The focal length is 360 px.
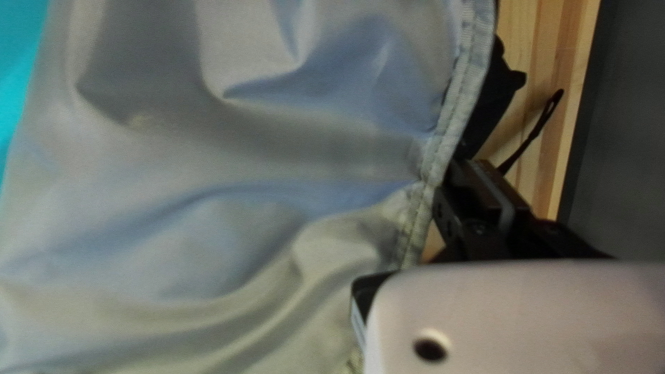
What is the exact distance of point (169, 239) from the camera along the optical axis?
0.436 feet

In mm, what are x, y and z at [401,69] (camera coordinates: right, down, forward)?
(26, -38, 123)

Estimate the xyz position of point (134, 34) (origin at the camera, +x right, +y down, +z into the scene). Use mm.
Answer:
(-57, -44, 109)

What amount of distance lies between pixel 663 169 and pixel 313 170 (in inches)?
21.11

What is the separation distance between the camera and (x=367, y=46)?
11.9 centimetres

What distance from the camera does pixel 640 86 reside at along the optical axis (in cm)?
44.6

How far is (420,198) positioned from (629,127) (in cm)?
49.5

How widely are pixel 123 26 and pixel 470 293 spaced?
0.12 meters

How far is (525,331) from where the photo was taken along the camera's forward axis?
0.07 meters

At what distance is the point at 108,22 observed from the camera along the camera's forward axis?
10.6 cm

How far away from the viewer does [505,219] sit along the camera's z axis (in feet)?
0.41

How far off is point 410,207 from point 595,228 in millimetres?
572

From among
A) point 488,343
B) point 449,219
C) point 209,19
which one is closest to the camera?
point 488,343

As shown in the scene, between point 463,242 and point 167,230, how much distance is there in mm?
102

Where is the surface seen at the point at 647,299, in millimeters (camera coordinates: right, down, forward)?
(67, 24, 75)

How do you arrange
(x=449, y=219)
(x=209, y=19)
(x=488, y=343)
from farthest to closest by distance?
(x=449, y=219) > (x=209, y=19) > (x=488, y=343)

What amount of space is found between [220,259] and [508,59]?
29.8 centimetres

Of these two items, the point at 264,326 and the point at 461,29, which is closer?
the point at 461,29

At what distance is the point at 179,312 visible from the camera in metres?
0.14

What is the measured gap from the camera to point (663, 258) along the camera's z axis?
0.49 meters

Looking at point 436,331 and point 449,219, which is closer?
point 436,331

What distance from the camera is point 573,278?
0.08 meters

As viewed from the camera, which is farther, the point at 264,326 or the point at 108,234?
the point at 264,326
